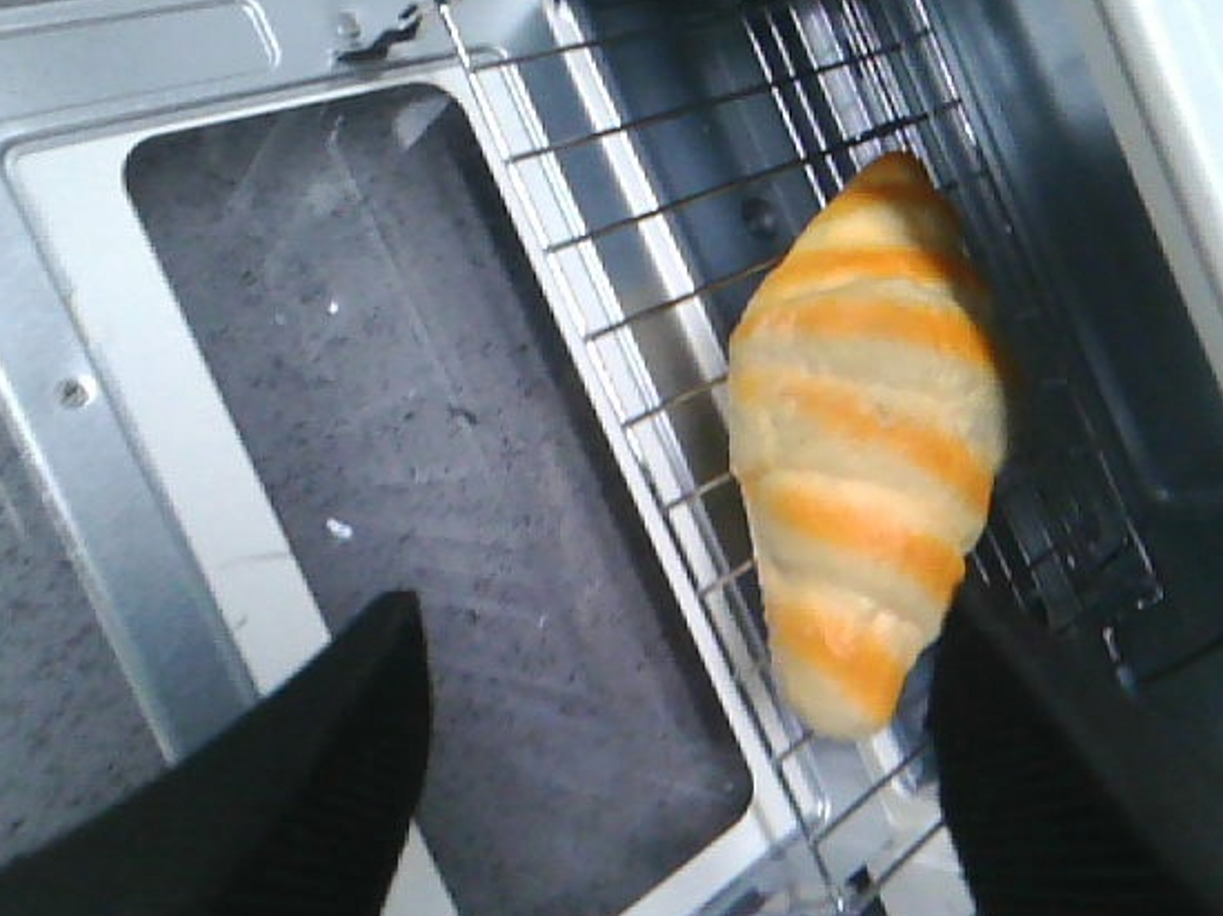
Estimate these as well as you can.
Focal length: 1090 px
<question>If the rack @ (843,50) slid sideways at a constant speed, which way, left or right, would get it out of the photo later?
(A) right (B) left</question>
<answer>(B)</answer>
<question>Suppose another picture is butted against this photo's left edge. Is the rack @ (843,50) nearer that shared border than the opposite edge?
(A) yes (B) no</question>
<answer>(B)</answer>
